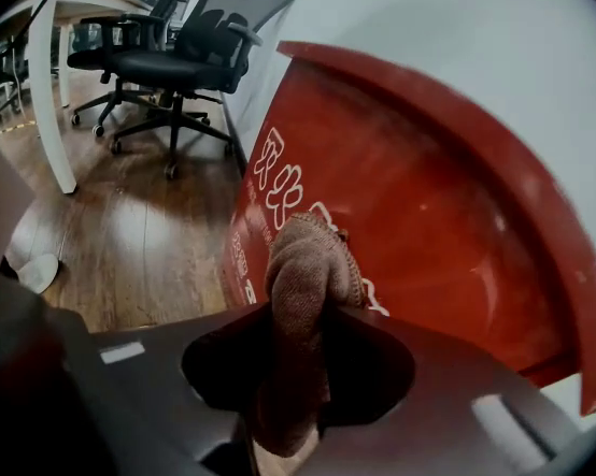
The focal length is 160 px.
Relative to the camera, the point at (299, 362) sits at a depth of 8.8 cm.
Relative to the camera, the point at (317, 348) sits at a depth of 8.9 cm.
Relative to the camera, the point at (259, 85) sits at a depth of 55.4 cm.
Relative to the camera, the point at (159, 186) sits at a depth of 49.7 cm.
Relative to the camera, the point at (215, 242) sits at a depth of 51.3 cm.
